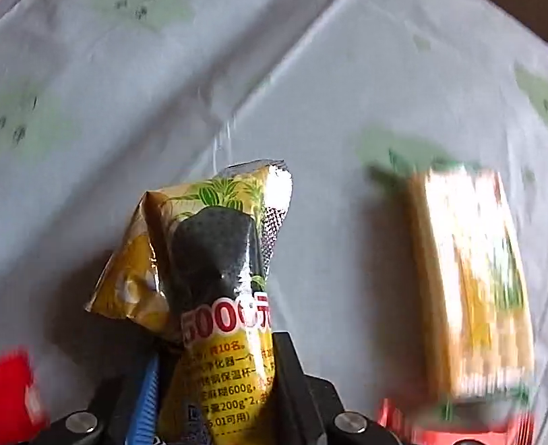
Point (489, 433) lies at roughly 13.0 cm from the camera.
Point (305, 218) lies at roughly 16.1 cm from the camera.
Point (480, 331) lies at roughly 13.6 cm from the camera.
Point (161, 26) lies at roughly 19.3 cm from the camera.
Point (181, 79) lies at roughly 18.1 cm from the camera.
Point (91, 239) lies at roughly 14.6 cm from the camera.
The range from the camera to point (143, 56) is 18.4 cm.
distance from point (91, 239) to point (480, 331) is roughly 15.0 cm
